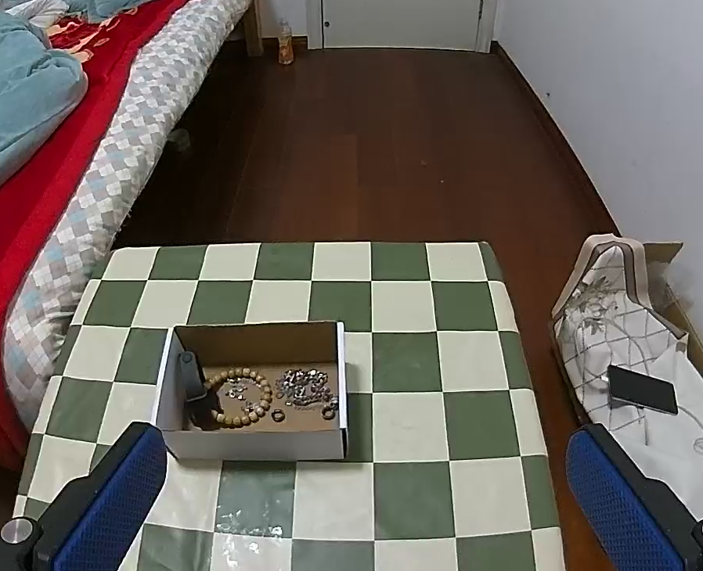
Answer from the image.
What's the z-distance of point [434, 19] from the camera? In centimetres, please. around 210.3 cm
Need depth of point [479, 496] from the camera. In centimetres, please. around 42.0 cm
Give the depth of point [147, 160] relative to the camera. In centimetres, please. around 86.7 cm
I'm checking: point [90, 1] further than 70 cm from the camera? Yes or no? yes
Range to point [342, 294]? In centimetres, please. around 59.1 cm
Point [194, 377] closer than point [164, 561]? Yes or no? no
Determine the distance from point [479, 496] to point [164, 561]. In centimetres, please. around 30.7 cm
